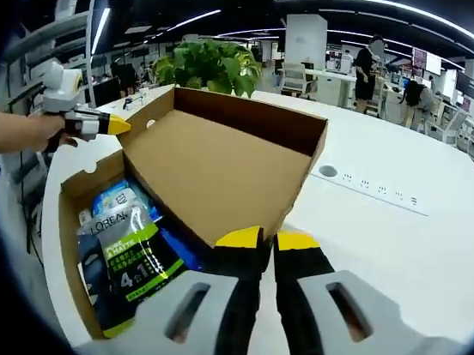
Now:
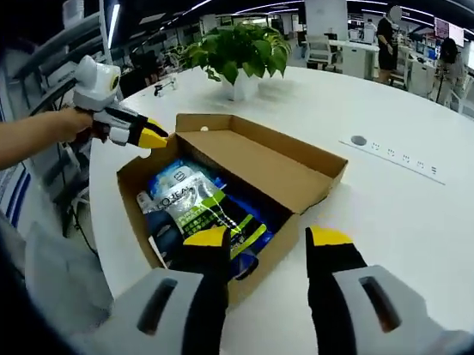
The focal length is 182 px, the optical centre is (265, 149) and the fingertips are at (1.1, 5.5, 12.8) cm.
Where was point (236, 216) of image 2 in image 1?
[165, 259]
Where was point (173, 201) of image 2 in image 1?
[106, 226]
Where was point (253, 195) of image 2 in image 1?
[187, 235]
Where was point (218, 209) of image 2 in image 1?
[147, 245]
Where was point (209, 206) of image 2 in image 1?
[139, 240]
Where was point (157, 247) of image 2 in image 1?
[84, 276]
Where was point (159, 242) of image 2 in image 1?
[86, 271]
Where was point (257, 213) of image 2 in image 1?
[191, 259]
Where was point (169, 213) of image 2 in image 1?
[100, 241]
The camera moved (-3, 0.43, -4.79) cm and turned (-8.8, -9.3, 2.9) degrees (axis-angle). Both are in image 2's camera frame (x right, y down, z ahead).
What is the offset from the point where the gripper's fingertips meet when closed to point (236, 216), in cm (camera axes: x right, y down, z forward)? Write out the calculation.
Match in image 1: (165, 259)
Lens distortion: too large to triangulate
Depth ≈ 19.9 cm
Right of the camera ≈ -3.4 cm
Down from the camera ≈ 7.8 cm
Offset = (right, down, depth) - fingertips = (-3.4, 7.8, 19.9) - (1.1, 5.5, 12.8) = (-4.5, 2.3, 7.1) cm
Between the fingers? no
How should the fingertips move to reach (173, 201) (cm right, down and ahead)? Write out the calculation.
Match in image 1: (106, 226)
Lens distortion: too large to triangulate
Depth ≈ 23.0 cm
Right of the camera ≈ -13.4 cm
Down from the camera ≈ 7.5 cm
Offset = (right, down, depth) - fingertips = (-13.4, 7.5, 23.0) - (1.1, 5.5, 12.8) = (-14.5, 2.0, 10.2) cm
Between the fingers? no
